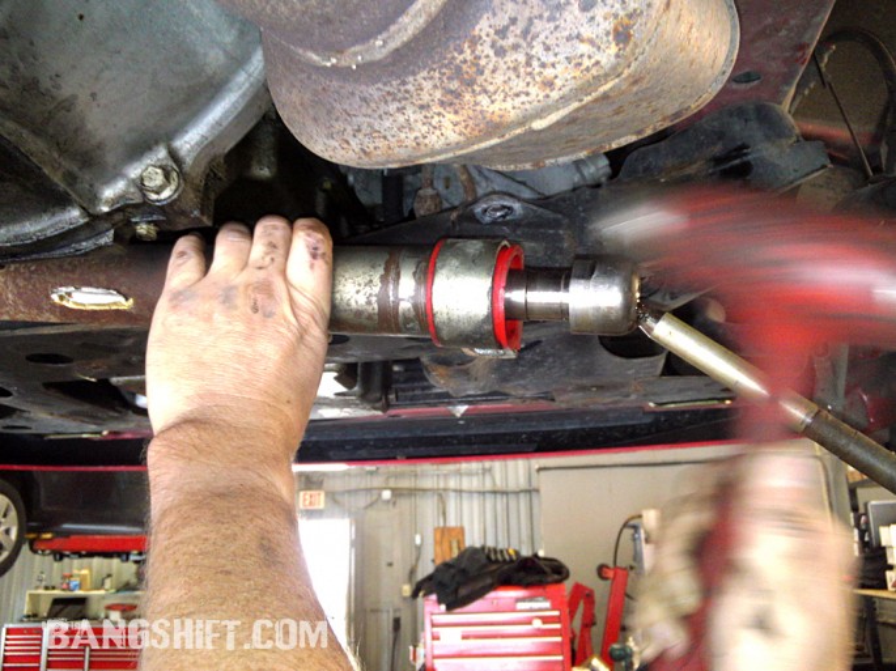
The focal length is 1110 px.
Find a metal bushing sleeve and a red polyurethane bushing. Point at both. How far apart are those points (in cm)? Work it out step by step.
Metal bushing sleeve: pixel (463, 293), depth ≈ 65.1 cm
Red polyurethane bushing: pixel (499, 289), depth ≈ 65.1 cm
Offset in the image plane ≈ 2.1 cm
Depth offset = 65.1 − 65.1 = 0.0 cm
Total distance = √(offset in the image plane² + depth offset²) = √(2.1² + 0.0²) = 2.1 cm
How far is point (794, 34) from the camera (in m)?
0.686
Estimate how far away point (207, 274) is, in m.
0.684
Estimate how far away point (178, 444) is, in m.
0.596
